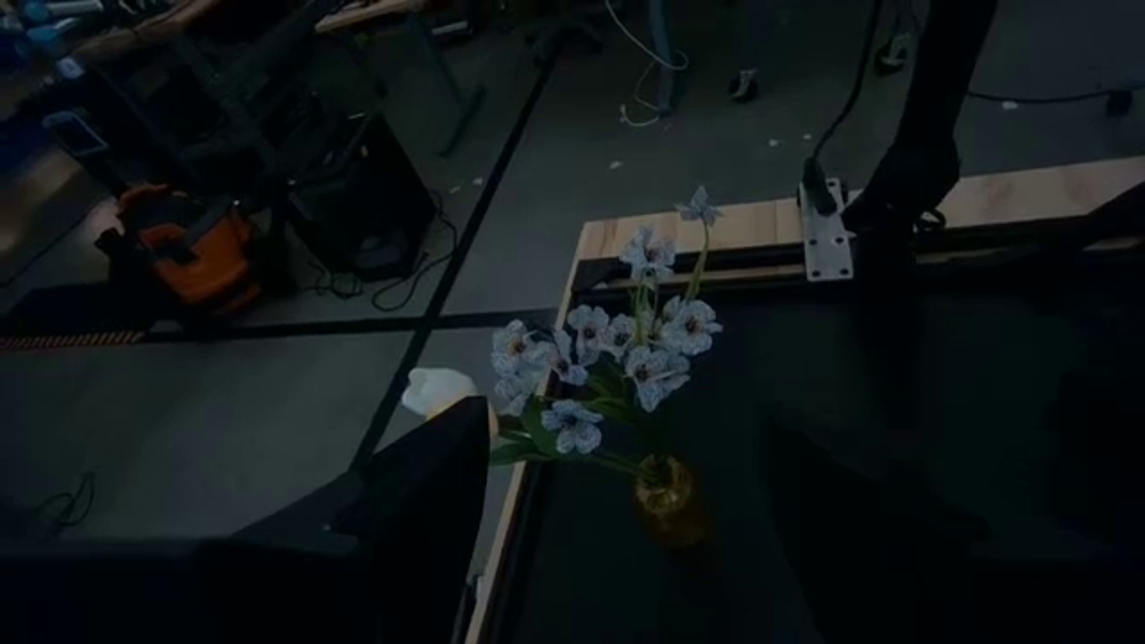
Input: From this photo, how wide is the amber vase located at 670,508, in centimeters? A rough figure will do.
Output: Around 5 cm, I'd say.
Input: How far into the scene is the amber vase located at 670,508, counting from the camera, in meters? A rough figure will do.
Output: I'd estimate 0.49 m.
